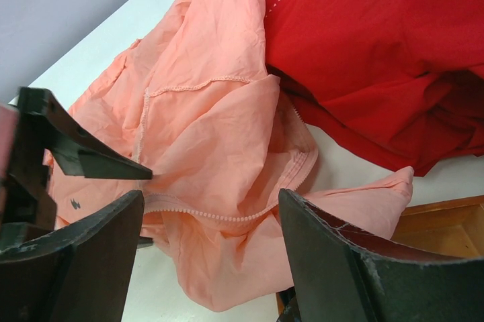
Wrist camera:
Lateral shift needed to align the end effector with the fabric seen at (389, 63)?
5.6 inches right
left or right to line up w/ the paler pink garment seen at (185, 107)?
Left
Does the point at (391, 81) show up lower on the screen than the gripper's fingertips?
No
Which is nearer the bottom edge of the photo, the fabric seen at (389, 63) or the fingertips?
The fingertips
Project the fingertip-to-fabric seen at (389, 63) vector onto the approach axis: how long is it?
5.0 inches
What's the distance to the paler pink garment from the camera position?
12.7 inches
